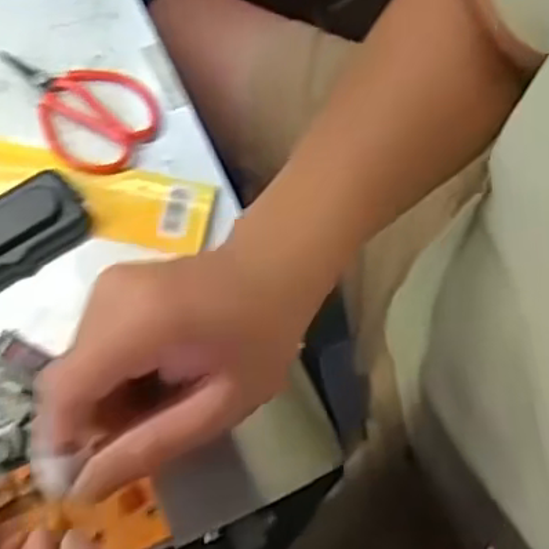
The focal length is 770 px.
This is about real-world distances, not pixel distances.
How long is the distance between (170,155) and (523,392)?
0.286 meters

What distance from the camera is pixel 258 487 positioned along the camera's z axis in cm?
35.2

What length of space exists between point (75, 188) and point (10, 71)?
4.46 inches

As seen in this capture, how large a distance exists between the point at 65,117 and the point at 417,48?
0.263 meters

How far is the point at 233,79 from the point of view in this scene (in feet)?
2.255

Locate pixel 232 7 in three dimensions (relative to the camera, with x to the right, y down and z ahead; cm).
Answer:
(-3.9, -25.1, 70.3)

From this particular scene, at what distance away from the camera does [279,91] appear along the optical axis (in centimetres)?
68.0

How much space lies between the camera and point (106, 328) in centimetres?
28.1

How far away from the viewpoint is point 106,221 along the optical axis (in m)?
0.513

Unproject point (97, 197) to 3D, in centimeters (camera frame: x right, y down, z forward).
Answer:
(-12.1, -5.2, 51.6)

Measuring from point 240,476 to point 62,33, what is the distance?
0.367 m

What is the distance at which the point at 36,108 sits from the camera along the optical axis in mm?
534

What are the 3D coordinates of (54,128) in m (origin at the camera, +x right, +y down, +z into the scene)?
(-0.157, -0.104, 0.532)

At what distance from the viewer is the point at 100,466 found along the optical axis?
0.289 m

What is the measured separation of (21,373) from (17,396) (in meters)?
0.014

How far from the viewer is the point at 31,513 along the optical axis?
34.5cm

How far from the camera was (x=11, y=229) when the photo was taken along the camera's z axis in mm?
485

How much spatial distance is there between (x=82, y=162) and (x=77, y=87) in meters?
0.060
